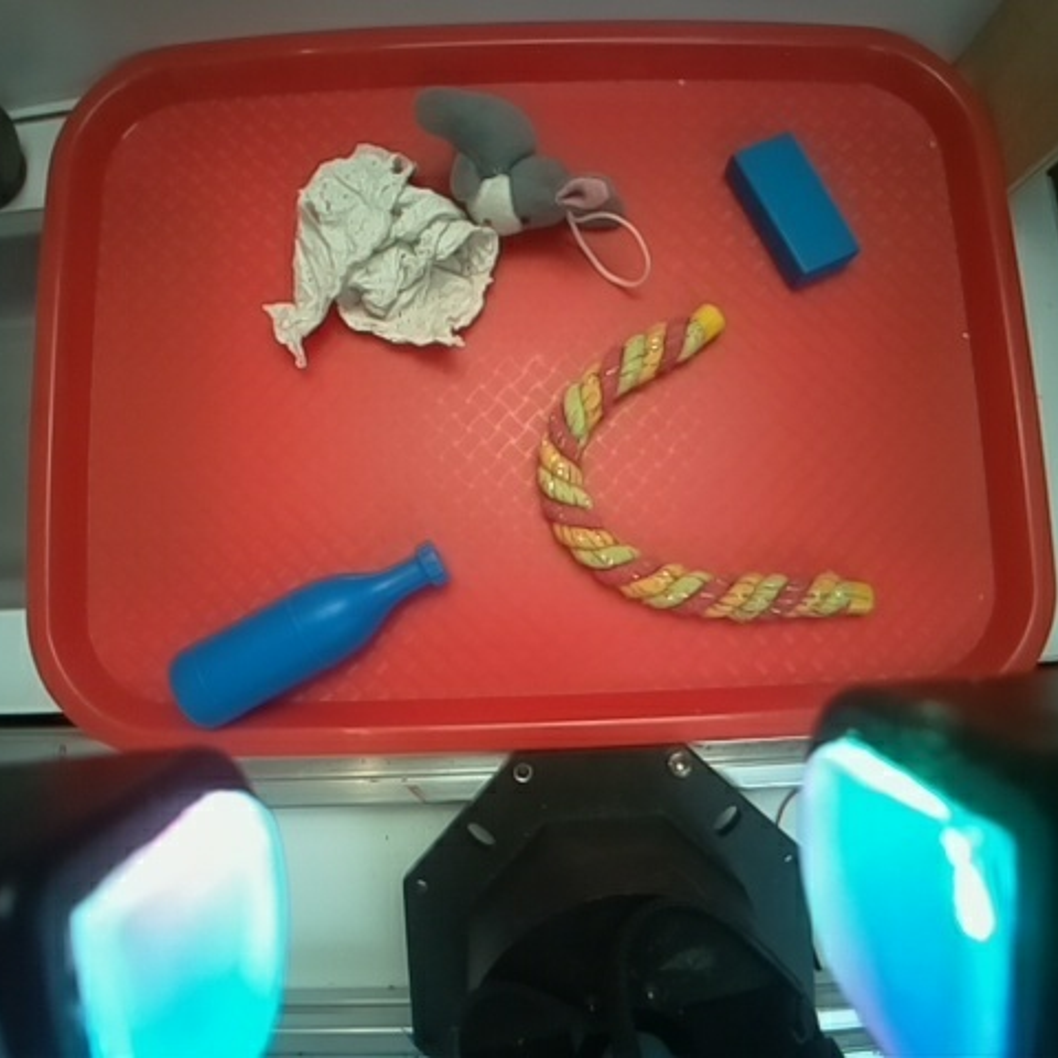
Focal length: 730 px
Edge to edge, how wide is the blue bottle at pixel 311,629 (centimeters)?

I'd put it at 3.1 cm.

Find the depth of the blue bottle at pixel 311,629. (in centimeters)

Around 26.1 cm.

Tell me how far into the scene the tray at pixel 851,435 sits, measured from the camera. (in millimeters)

307 mm or so.

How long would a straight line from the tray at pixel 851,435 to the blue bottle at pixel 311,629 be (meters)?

Around 0.233 m, point to point.

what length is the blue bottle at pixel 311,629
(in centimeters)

It's 10.8 cm long.

